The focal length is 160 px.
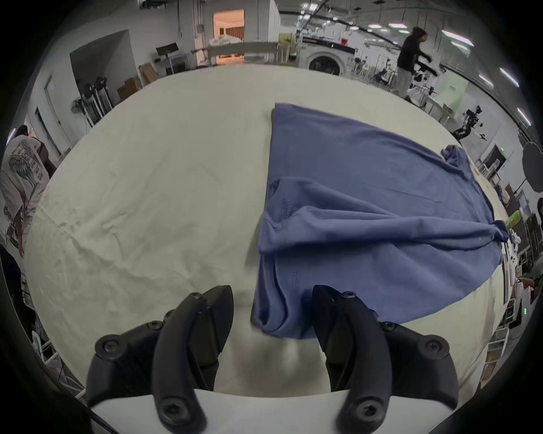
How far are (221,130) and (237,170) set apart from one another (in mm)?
83

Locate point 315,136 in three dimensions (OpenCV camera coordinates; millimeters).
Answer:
(60, -111, 199)

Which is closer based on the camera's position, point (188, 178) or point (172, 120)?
point (188, 178)

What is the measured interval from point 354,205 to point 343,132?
122 mm

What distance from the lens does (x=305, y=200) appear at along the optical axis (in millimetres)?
168

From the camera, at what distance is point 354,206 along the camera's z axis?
170 millimetres

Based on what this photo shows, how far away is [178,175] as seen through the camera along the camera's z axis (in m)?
0.155

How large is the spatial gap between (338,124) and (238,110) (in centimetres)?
16.5

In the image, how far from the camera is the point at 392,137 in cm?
20.9

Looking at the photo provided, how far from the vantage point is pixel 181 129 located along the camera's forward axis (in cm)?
19.7

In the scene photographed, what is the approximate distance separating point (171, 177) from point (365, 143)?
273 mm

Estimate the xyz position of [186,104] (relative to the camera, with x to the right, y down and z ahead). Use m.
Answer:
(-0.180, -0.240, 0.252)

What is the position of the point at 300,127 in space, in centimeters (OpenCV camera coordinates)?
(4.1, -12.9, 20.3)

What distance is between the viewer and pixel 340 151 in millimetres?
195

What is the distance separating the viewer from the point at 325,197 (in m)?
0.168

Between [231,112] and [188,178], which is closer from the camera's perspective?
[188,178]

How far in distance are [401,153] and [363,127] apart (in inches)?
3.31

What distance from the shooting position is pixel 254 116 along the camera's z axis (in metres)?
0.218

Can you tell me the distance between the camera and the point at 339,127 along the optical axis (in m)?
0.209
